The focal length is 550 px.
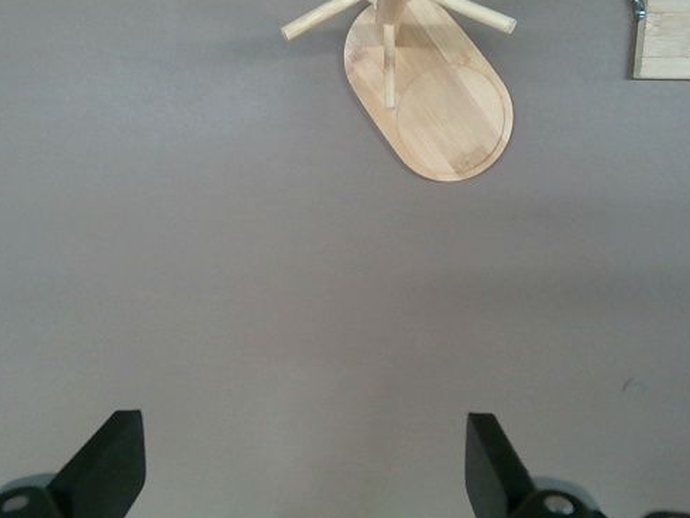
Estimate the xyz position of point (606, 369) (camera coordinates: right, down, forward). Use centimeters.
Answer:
(31.5, 13.3, 66.7)

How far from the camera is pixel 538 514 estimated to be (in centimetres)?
10.5

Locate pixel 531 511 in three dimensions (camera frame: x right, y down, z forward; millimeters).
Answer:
(36, 48, 106)

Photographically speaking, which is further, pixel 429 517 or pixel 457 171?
pixel 429 517

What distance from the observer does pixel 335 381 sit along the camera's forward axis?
0.684m

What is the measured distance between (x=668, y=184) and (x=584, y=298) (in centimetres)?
15.9

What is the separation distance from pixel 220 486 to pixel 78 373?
0.234m

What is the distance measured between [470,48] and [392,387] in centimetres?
40.6

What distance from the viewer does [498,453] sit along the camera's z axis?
12.8 cm

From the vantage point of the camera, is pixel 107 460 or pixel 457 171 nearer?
pixel 107 460

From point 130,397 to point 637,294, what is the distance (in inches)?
24.94

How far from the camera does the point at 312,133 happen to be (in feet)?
2.031

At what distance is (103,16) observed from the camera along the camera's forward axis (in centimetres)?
59.9

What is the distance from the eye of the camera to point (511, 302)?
65.4 cm

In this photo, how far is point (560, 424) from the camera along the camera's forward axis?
68.5 centimetres

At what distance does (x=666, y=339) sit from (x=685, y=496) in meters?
0.210

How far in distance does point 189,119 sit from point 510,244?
398 mm

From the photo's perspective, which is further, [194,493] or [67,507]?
[194,493]

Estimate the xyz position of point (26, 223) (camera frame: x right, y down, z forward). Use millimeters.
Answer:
(-387, -43, 654)

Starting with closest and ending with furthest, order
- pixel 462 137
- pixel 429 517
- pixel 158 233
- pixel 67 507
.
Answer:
pixel 67 507 < pixel 462 137 < pixel 158 233 < pixel 429 517

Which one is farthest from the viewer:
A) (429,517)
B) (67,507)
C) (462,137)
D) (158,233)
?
(429,517)

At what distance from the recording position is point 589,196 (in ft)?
2.046

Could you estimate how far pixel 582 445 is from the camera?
68.9 cm
